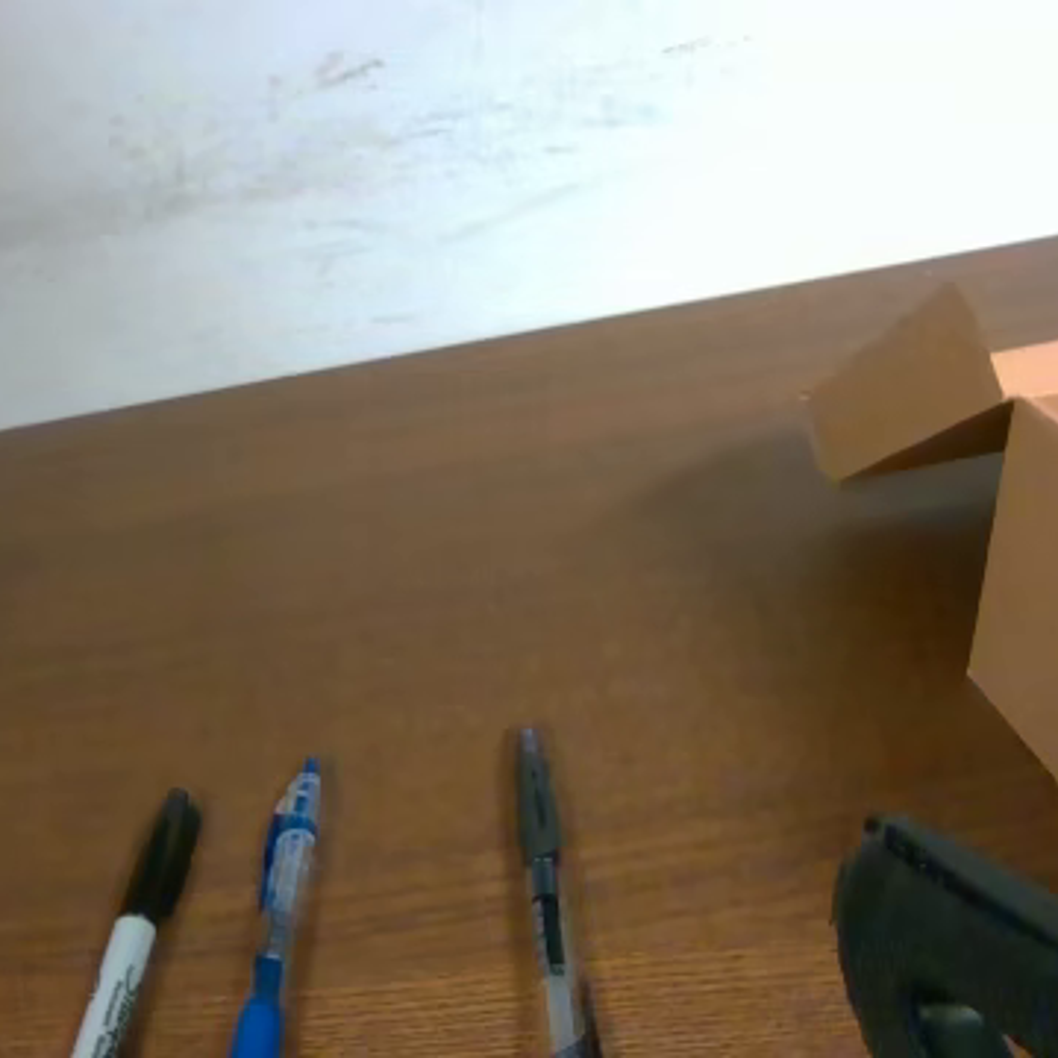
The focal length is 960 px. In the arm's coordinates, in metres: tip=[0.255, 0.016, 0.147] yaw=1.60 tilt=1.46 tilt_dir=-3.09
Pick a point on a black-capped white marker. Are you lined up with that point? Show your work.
Black-capped white marker: at (160, 877)
Where the gripper would land if lowered straight down: below the image
Error right in the image ≈ -0.101 m
Error up in the image ≈ 0.124 m
Image right, in the arm's axes = (cos(yaw), sin(yaw)) = (cos(1.60), sin(1.60)) = (-0.029, 1.000)
Image up, in the arm's axes = (-sin(yaw), cos(yaw)) = (-1.000, -0.029)
Move = error right · image right + error up · image up = -0.101 · (-0.029, 1.000) + 0.124 · (-1.000, -0.029) = (-0.121, -0.105) m
Goal = tip + move = (0.255, 0.016) + (-0.121, -0.105) = (0.134, -0.089) m
Length of the move = √((-0.121)² + (-0.105)²) = 0.160 m
Lined up (within 0.02 m)? 0.160 ≥ 0.02, so no
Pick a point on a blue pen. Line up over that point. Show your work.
Blue pen: at (295, 812)
Where the gripper would land if lowered straight down: below the image
Error right in the image ≈ -0.061 m
Error up in the image ≈ 0.142 m
Image right, in the arm's axes = (cos(yaw), sin(yaw)) = (cos(1.60), sin(1.60)) = (-0.029, 1.000)
Image up, in the arm's axes = (-sin(yaw), cos(yaw)) = (-1.000, -0.029)
Move = error right · image right + error up · image up = -0.061 · (-0.029, 1.000) + 0.142 · (-1.000, -0.029) = (-0.140, -0.065) m
Goal = tip + move = (0.255, 0.016) + (-0.140, -0.065) = (0.115, -0.049) m
Length of the move = √((-0.140)² + (-0.065)²) = 0.154 m
Lined up before the move (within 0.02 m)? 0.154 ≥ 0.02, so no
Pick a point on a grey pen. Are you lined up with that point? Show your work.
Grey pen: at (571, 1003)
Where the gripper would land if lowered straight down: below the image
Error right in the image ≈ 0.015 m
Error up in the image ≈ 0.075 m
Image right, in the arm's axes = (cos(yaw), sin(yaw)) = (cos(1.60), sin(1.60)) = (-0.029, 1.000)
Image up, in the arm's axes = (-sin(yaw), cos(yaw)) = (-1.000, -0.029)
Move = error right · image right + error up · image up = 0.015 · (-0.029, 1.000) + 0.075 · (-1.000, -0.029) = (-0.075, 0.013) m
Goal = tip + move = (0.255, 0.016) + (-0.075, 0.013) = (0.180, 0.029) m
Length of the move = √((-0.075)² + 0.013²) = 0.076 m
Lined up (within 0.02 m)? 0.076 ≥ 0.02, so no
